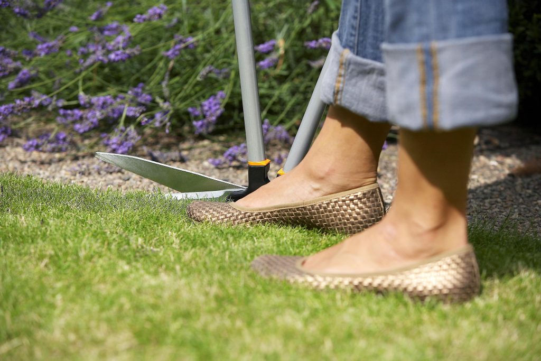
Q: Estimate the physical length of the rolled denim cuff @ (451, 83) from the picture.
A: It comes to about 11.9 cm.
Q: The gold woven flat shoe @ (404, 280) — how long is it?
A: I'd guess 23.9 cm.
